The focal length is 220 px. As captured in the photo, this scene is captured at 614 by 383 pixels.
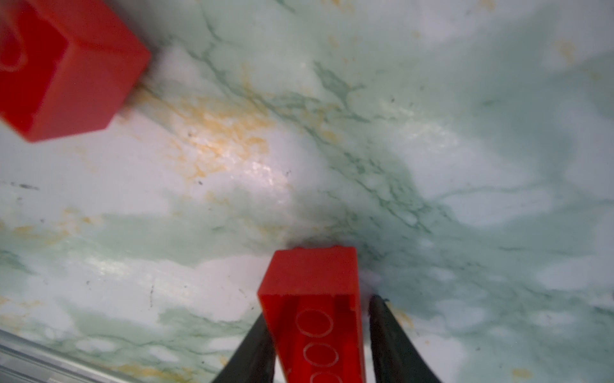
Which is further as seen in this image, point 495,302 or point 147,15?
point 495,302

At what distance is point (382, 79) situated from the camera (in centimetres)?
6.3

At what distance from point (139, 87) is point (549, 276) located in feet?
0.529

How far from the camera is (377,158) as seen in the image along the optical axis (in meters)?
0.072

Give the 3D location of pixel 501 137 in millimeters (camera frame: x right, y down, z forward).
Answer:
(54, -14, 66)

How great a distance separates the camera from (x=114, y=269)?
10.5 centimetres

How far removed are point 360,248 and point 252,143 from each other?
5.6cm

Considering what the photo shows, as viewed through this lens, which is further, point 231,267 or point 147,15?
point 231,267

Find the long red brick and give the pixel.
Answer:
[312,298]

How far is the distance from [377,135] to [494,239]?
2.26 inches

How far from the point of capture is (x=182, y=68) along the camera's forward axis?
6.7 cm

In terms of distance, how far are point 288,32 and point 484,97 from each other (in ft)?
0.194

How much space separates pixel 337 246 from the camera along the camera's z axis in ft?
0.276

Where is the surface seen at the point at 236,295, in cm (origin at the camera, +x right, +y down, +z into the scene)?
(-4.2, 4.9, 10.3)

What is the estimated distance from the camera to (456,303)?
0.092 metres

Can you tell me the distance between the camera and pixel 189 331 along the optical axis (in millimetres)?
117

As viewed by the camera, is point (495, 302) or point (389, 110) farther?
point (495, 302)

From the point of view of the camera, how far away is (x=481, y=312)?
0.092 metres
